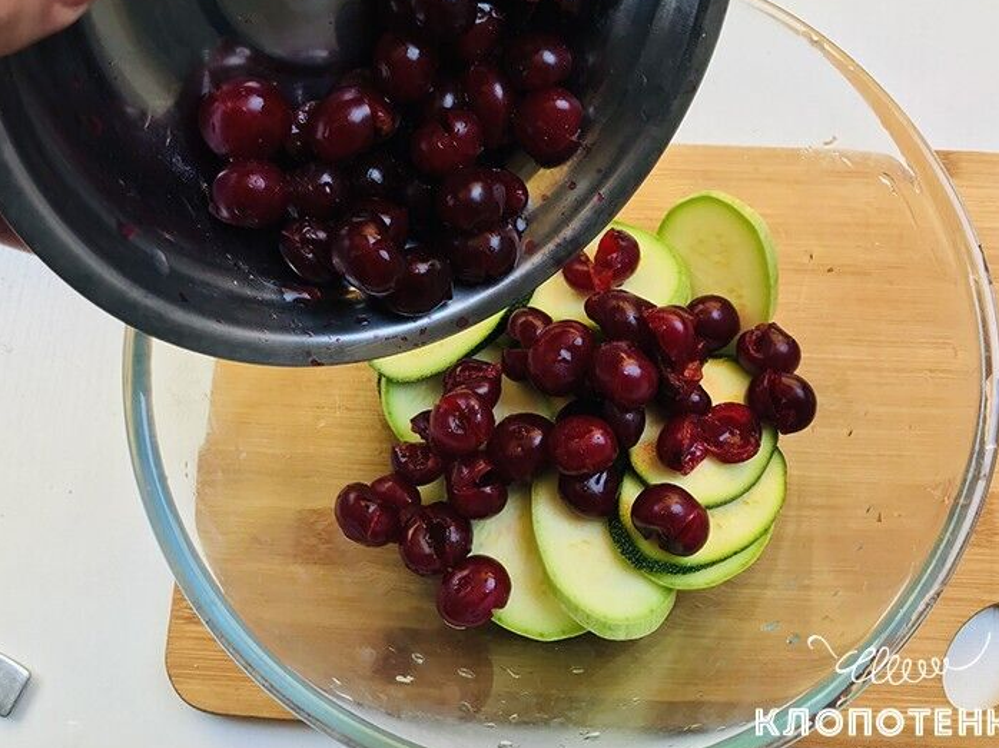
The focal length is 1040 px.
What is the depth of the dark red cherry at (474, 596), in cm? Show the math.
Opposite edges: (437, 593), (510, 593)
Real size ≈ 2.1 cm
Apparent size = 510 − 437 = 73 px
Distance = focal length × real size ÷ apparent size = 1040 × 2.1 ÷ 73 = 29.9 cm
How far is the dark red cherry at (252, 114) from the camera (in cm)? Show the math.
Opposite edges: (199, 118), (292, 118)
Real size ≈ 2.0 cm
Apparent size = 292 − 199 = 93 px
Distance = focal length × real size ÷ apparent size = 1040 × 2.0 ÷ 93 = 22.4 cm
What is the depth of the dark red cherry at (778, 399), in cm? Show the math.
Opposite edges: (747, 402), (817, 403)
Real size ≈ 2.1 cm
Apparent size = √((817 − 747)² + (403 − 402)²) = 70 px
Distance = focal length × real size ÷ apparent size = 1040 × 2.1 ÷ 70 = 31.2 cm
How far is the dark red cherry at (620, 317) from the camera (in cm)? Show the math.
Opposite edges: (584, 306), (655, 306)
Real size ≈ 2.1 cm
Apparent size = 655 − 584 = 71 px
Distance = focal length × real size ÷ apparent size = 1040 × 2.1 ÷ 71 = 30.8 cm
